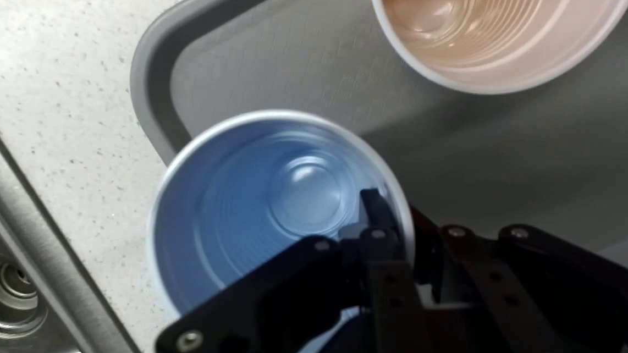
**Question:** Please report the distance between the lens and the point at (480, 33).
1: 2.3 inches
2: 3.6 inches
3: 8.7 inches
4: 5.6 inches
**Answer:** 3

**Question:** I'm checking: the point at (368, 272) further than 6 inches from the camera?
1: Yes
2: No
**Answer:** 2

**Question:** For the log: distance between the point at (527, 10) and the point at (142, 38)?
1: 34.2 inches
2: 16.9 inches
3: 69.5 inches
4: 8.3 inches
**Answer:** 4

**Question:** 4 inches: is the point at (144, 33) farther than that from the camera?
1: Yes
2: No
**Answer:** 1

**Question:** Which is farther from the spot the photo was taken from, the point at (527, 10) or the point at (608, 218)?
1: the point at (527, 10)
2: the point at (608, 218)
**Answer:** 2

